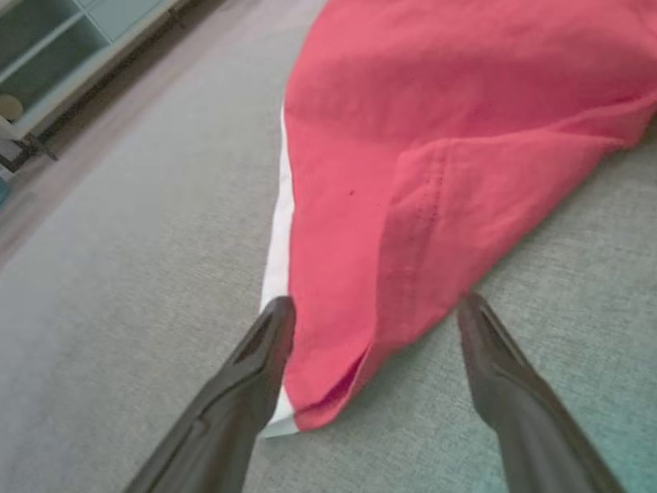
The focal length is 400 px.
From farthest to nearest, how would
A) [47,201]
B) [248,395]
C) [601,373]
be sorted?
[47,201] > [601,373] > [248,395]

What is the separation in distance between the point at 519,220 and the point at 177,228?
208 millimetres

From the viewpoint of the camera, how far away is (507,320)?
0.417 feet

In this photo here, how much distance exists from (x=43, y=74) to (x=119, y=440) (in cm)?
207.0

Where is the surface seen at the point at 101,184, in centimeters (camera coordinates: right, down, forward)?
(-20.4, -5.5, 39.0)

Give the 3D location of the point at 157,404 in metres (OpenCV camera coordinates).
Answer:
(-0.079, 0.073, 0.189)

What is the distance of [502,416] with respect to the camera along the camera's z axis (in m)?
0.073

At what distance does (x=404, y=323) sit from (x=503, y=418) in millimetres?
63

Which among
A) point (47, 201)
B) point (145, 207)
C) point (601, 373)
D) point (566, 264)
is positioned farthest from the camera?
point (47, 201)

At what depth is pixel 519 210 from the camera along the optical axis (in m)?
0.136

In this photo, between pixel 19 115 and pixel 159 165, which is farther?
pixel 19 115

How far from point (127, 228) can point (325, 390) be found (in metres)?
0.226

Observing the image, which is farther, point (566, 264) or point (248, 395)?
point (566, 264)

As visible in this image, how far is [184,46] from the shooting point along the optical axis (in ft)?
6.709

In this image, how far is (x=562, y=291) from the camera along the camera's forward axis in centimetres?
12.4

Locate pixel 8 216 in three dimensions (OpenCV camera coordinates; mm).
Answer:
(-1244, -114, 1682)

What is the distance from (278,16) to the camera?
1699mm

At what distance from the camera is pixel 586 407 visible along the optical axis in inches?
4.02

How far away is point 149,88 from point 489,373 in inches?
82.36

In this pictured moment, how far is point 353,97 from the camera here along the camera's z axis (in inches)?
7.92

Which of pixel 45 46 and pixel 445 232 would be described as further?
pixel 45 46

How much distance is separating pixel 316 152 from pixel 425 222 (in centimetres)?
9.9

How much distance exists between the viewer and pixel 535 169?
0.451 ft
